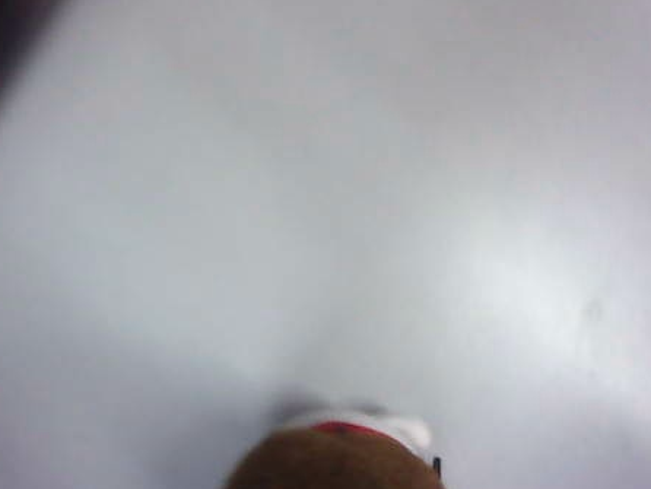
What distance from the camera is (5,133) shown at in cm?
21.0

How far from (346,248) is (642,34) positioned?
117mm

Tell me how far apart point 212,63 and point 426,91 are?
0.228ft

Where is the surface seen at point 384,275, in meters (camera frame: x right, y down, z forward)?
(0.019, 0.010, 0.212)

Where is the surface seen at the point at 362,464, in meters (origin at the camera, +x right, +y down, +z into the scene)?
(0.007, 0.039, 0.116)

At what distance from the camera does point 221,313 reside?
0.688ft

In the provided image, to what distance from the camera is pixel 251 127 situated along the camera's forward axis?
214mm

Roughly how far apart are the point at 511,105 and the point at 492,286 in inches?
2.29

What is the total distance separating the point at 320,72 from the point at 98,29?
72 mm

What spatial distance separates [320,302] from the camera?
211 millimetres

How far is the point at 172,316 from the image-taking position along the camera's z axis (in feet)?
0.685

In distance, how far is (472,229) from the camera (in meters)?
0.215

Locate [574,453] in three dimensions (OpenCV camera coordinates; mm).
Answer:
(78, 66, 211)

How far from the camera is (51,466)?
20.4cm

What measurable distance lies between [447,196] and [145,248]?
98 millimetres

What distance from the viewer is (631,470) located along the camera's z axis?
21.1cm

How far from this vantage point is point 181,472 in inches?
8.09

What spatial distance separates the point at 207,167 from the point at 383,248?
0.203 ft
